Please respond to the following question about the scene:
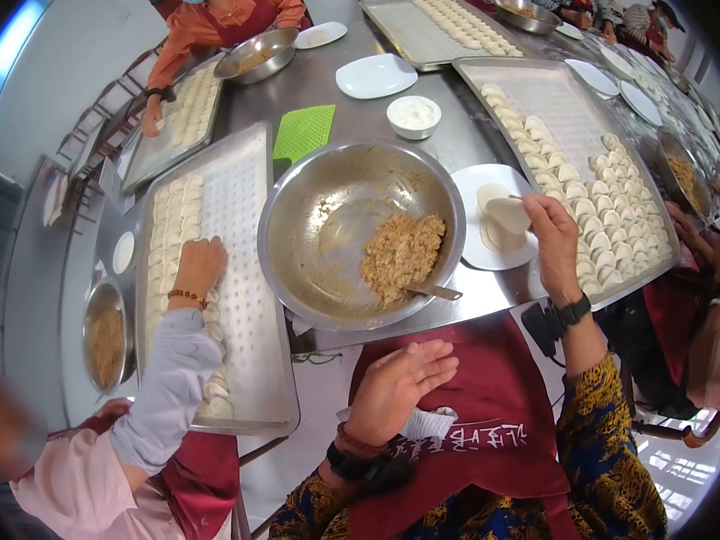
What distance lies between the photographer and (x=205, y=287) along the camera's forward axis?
1.207 feet

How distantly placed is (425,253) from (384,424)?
22.7cm

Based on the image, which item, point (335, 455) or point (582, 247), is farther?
point (582, 247)

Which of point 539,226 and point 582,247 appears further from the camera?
point 582,247

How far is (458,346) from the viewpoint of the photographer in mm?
458

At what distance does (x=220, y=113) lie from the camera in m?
0.656

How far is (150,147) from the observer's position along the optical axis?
67.6cm

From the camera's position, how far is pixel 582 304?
0.259 m

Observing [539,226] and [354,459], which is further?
[539,226]

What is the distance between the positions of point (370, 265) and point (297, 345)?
189mm

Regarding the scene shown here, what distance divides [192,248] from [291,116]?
0.381m

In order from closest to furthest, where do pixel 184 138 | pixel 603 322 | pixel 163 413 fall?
pixel 163 413 → pixel 603 322 → pixel 184 138

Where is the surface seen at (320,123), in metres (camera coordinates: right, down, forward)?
(-0.082, -0.313, 0.527)

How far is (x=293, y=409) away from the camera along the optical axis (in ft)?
1.105

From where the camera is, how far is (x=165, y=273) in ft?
1.603

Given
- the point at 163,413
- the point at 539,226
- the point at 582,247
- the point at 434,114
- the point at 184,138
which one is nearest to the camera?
the point at 163,413

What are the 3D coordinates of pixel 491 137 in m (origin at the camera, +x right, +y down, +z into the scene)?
(0.284, -0.283, 0.494)

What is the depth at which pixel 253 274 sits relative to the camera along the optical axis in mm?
454

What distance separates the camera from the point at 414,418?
327mm

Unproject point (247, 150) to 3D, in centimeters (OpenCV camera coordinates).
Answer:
(-24.4, -26.5, 53.2)

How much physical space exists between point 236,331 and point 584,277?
0.592 meters

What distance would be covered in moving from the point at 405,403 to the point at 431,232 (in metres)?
0.227

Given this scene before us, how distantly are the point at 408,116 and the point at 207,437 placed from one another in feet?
2.600
